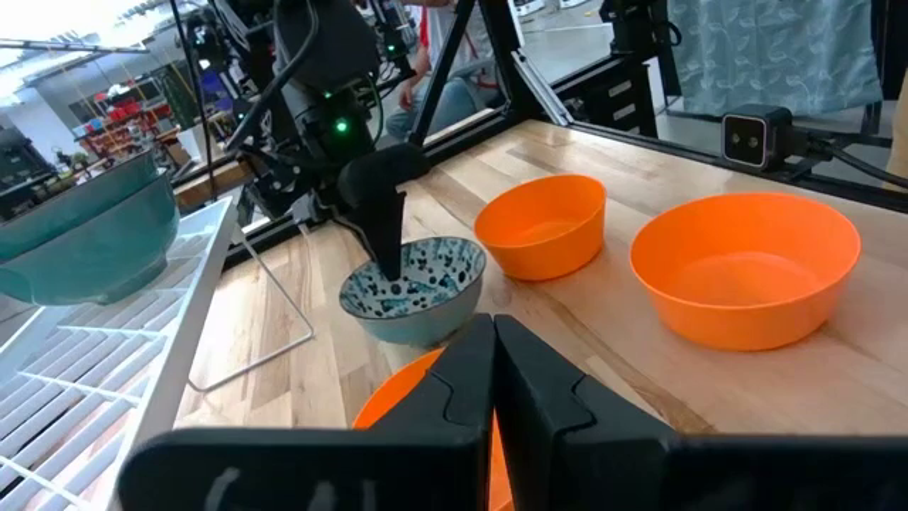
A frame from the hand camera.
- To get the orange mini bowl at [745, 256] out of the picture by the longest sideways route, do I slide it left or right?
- left
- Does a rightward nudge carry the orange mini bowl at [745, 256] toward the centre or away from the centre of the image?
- away from the centre
